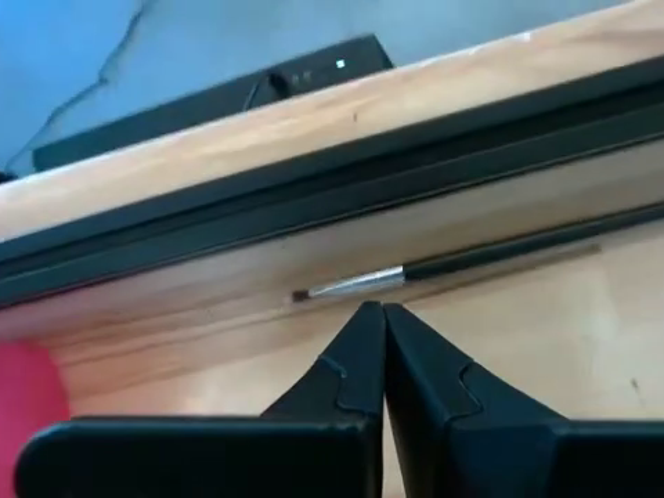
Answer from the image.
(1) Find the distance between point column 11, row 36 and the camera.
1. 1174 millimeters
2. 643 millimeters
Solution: 1. 1174 millimeters
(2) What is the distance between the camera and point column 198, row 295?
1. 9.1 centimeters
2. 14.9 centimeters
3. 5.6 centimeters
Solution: 2. 14.9 centimeters
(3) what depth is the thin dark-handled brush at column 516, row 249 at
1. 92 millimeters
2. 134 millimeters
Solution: 2. 134 millimeters
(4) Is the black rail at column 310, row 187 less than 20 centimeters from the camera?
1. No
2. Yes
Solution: 2. Yes
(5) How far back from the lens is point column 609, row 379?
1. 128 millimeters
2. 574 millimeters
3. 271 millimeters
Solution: 1. 128 millimeters
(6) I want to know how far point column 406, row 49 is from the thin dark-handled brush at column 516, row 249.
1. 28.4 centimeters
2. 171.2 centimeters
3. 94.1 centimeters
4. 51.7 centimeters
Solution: 3. 94.1 centimeters
